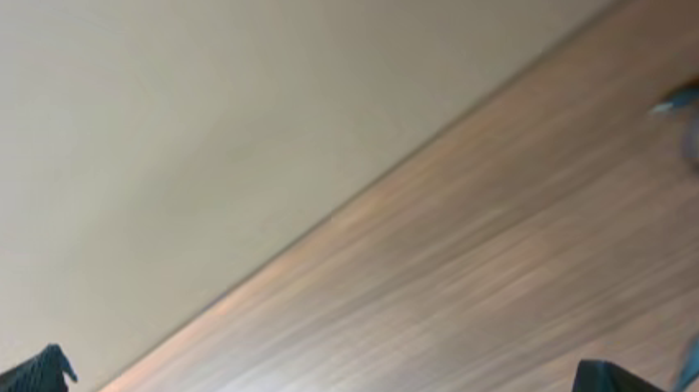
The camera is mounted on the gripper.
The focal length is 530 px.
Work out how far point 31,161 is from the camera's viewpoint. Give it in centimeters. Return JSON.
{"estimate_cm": 40.8}
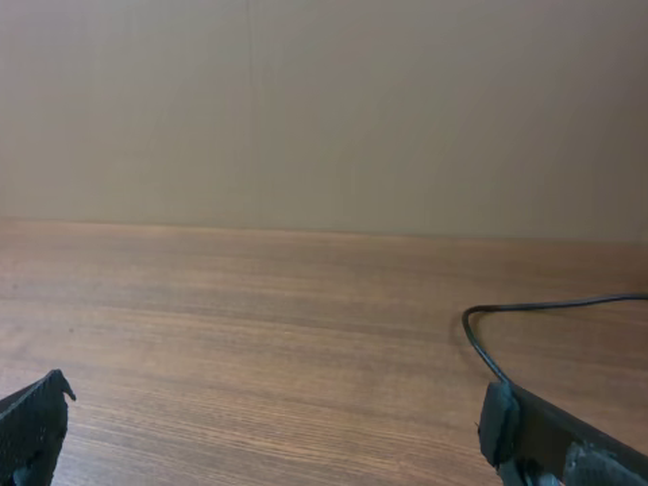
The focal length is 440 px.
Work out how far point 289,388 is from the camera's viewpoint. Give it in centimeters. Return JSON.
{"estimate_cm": 36.0}
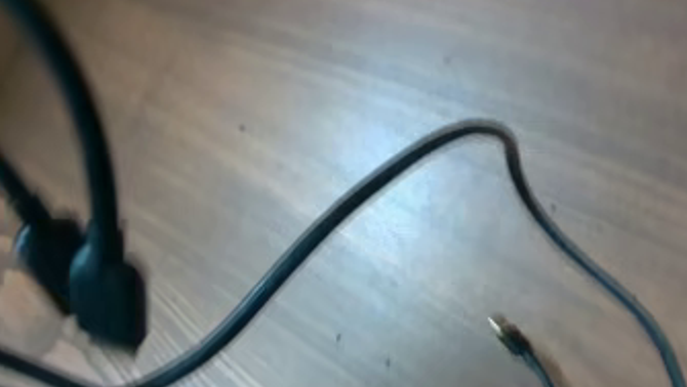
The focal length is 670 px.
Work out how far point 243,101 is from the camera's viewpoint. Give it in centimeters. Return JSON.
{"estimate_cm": 64.8}
